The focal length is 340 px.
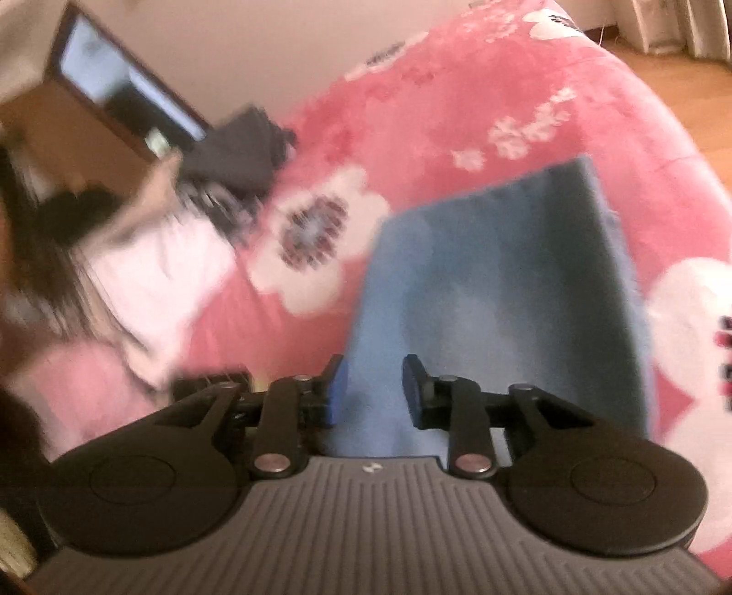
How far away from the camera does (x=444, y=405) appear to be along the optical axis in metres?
0.096

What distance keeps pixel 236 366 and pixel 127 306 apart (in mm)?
247

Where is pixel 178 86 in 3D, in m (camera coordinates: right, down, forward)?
(-1.015, -1.069, 1.365)

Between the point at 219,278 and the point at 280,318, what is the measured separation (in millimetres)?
208

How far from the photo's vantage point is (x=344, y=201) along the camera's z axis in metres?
0.405

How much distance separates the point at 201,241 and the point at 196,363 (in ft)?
0.669

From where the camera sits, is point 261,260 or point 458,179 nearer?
point 458,179

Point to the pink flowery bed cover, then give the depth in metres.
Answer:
[458,92], 0.397 metres

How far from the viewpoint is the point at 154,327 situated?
465mm

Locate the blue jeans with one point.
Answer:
[499, 293]

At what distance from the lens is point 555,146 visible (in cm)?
26.2

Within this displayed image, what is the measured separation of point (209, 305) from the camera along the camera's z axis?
0.483 m

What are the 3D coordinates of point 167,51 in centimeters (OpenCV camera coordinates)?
(-103.3, -120.2, 119.2)

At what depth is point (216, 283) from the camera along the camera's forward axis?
503mm

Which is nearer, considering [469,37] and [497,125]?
[497,125]

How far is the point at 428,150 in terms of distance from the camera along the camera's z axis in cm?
36.3

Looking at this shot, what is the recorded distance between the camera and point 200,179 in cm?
52.1

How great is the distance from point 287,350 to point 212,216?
1.071 ft

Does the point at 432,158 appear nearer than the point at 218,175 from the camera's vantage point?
Yes
